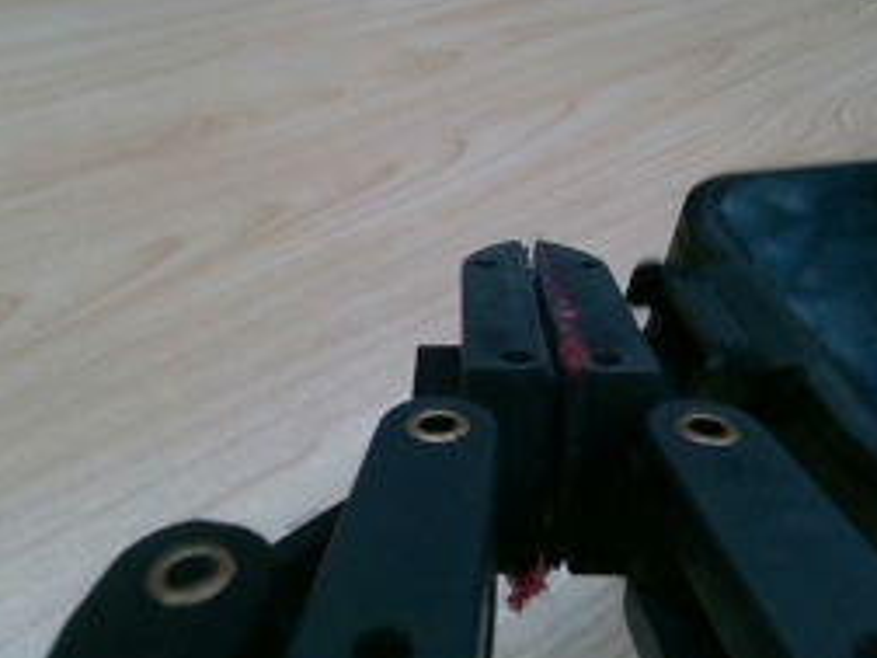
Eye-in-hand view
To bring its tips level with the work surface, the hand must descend nine centimetres.
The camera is seventeen centimetres above the work surface.
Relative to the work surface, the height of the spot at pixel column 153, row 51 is zero centimetres.
